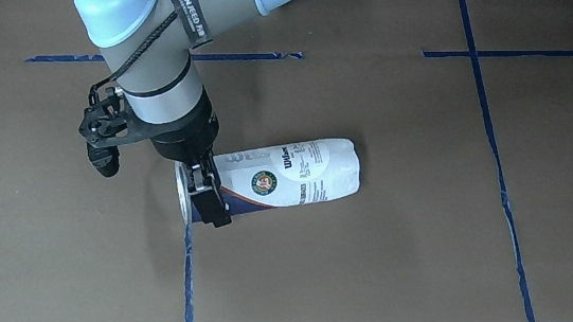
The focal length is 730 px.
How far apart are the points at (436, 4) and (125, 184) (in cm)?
52.7
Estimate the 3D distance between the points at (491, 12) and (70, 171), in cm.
64.3
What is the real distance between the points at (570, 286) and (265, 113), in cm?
43.6
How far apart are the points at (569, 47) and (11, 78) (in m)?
0.768
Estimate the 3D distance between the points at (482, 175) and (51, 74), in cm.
57.9
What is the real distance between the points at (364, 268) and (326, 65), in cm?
30.4
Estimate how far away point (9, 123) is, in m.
0.939
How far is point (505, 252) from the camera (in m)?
0.892
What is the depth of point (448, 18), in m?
1.048
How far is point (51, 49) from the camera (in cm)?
99.0
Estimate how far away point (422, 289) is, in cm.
87.3
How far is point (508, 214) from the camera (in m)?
0.920
